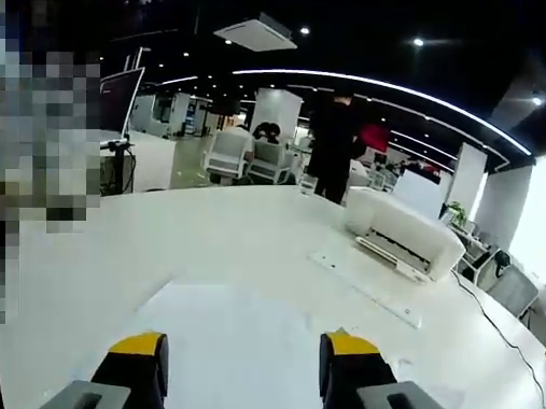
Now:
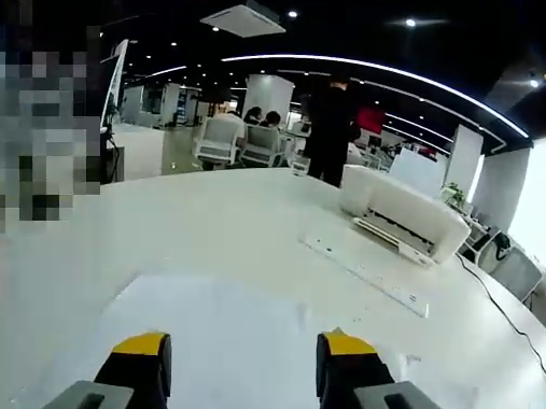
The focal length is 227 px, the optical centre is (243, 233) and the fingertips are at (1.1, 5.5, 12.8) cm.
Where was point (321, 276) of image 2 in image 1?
[324, 289]
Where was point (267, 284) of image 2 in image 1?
[277, 295]
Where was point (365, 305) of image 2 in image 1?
[363, 315]
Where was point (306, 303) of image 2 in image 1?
[310, 312]
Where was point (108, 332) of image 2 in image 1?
[121, 332]
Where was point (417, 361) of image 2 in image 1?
[409, 364]
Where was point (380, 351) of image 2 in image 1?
[382, 352]
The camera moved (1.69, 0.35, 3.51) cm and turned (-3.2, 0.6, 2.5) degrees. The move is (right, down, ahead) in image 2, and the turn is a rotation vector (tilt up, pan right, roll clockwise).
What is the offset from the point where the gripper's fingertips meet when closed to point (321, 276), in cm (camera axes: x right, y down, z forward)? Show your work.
Same point in image 1: (324, 289)
Lens distortion: small
With the camera's turn undone = (324, 289) rotated by (3.2, -0.6, -2.5) degrees = (322, 272)
Disparity in y = 272 - 276 = -4 px, too small to triangulate
Estimated depth ≈ 34.5 cm
Right of the camera ≈ 12.6 cm
Down from the camera ≈ 6.9 cm
From the fingertips = (right, down, depth) - fingertips = (12.6, 6.9, 34.5) - (1.1, 5.5, 12.8) = (11.5, 1.4, 21.7) cm
Would the fingertips close on that exact spot? no
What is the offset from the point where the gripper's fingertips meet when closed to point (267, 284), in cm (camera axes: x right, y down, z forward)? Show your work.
Same point in image 1: (277, 295)
Lens distortion: small
With the camera's turn undone = (277, 295) rotated by (3.2, -0.6, -2.5) degrees = (276, 280)
Disparity in x = 276 - 267 = 9 px, too small to triangulate
Estimated depth ≈ 30.7 cm
Right of the camera ≈ 3.4 cm
Down from the camera ≈ 7.1 cm
From the fingertips = (right, down, depth) - fingertips = (3.4, 7.1, 30.7) - (1.1, 5.5, 12.8) = (2.3, 1.6, 17.9) cm
Would the fingertips close on that exact spot? no
